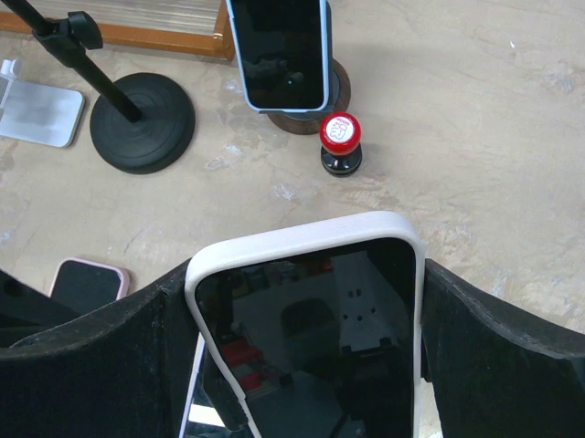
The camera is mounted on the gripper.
Input: Which side of the photo, top or bottom, should a crop start from so that the phone seen at (303, 292) disappears before the red knob seen at (341, 130)?
A: top
B: bottom
Output: B
Input: If you crop this photo from the bottom edge upward, is the phone seen at (303, 292) the last of the two to be cut away, compared with the red knob seen at (341, 130)?
A: yes
B: no
Output: B
